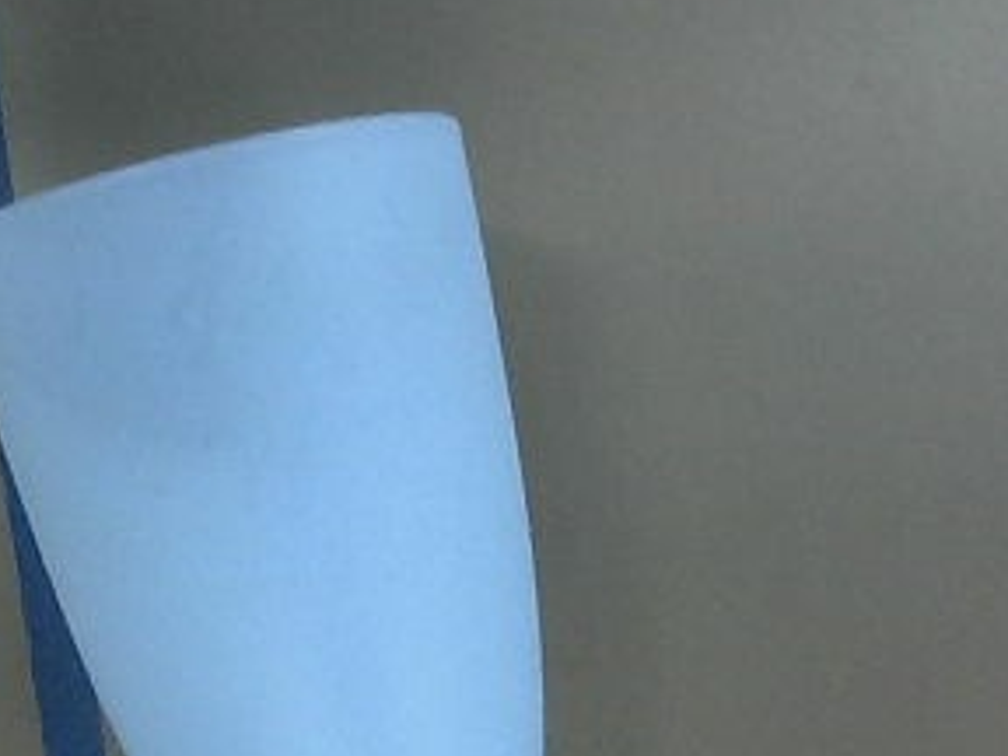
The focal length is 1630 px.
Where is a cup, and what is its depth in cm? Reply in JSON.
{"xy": [232, 337], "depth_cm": 21.2}
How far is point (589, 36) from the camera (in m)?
0.293
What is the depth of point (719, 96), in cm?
29.5
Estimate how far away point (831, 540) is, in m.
0.293
